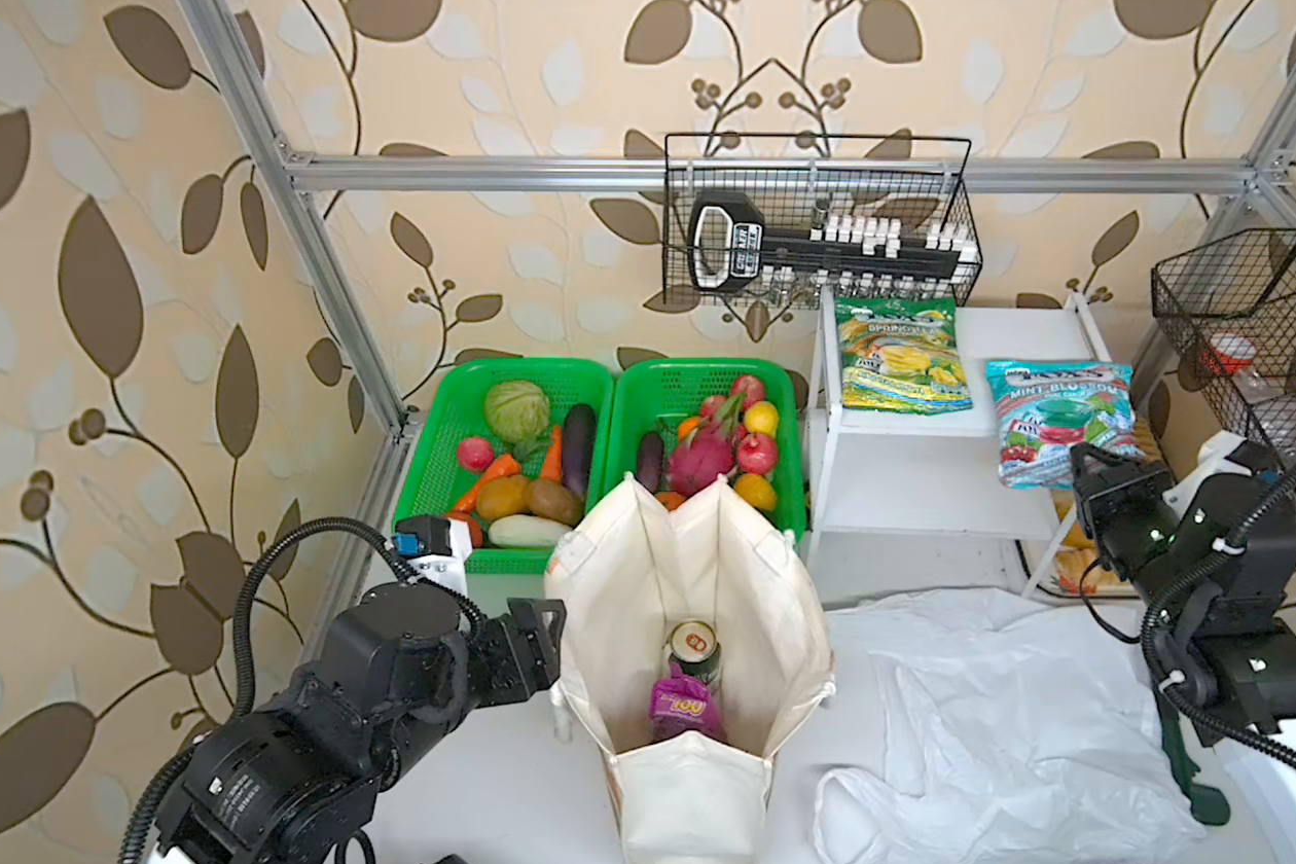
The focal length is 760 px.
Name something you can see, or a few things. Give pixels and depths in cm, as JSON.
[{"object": "yellow green snack bag", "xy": [899, 355], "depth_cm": 77.7}, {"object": "pink dragon fruit", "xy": [710, 455], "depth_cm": 107.0}, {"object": "small purple eggplant", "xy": [650, 450], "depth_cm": 114.6}, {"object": "yellow lemon", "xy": [760, 418], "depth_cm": 112.3}, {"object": "dark purple eggplant", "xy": [579, 425], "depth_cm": 116.0}, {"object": "red apple", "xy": [757, 453], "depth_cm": 108.2}]
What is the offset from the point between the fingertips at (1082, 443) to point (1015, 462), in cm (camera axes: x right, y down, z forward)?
-5.9, 1.7, 0.6
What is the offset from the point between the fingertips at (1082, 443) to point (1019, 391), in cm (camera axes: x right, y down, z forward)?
-3.8, -5.5, 4.7
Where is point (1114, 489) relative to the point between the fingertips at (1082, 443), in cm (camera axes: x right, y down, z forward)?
-2.3, 4.2, -9.7
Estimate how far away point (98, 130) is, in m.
0.683
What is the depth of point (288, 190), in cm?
93.7
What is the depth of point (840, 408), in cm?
75.4
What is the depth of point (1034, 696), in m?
0.917
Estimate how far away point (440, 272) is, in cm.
106.3
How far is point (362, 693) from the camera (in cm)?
41.0
